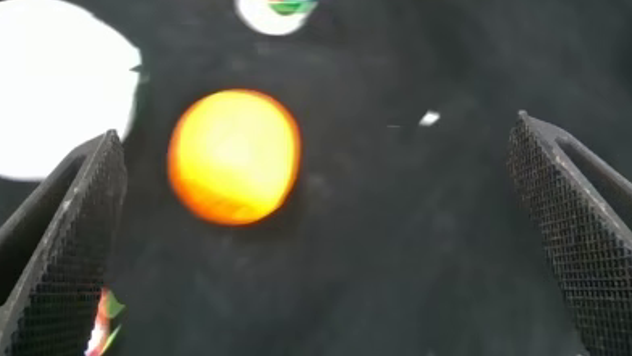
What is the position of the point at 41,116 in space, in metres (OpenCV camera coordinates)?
(-0.147, -0.033, 0.265)

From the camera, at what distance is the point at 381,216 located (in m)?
0.375

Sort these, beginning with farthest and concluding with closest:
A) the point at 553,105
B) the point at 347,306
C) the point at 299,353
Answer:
the point at 553,105 > the point at 347,306 > the point at 299,353

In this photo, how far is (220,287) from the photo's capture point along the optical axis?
30.4 centimetres

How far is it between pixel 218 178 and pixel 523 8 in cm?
43.4

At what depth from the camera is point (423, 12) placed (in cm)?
48.9

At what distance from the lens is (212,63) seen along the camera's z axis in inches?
14.36

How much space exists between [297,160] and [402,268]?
10.3 centimetres

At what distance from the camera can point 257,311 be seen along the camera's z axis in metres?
0.308

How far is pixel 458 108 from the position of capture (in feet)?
1.493

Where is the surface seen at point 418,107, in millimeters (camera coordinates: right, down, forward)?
(84, -59, 436)

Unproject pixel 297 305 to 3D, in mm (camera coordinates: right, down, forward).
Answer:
(-12, 77, 320)

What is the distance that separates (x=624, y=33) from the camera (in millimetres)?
632

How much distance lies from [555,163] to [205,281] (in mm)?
233

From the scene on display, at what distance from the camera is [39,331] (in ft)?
0.251

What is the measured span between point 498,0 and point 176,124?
15.05 inches

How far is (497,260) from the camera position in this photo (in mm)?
405

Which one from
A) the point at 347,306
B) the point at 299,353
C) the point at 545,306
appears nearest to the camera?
the point at 299,353

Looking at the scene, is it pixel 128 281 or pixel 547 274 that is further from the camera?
pixel 547 274

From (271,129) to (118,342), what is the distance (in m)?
0.139

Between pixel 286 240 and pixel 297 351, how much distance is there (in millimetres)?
67

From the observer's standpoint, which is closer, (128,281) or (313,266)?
(128,281)

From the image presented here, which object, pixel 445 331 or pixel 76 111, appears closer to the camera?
pixel 76 111
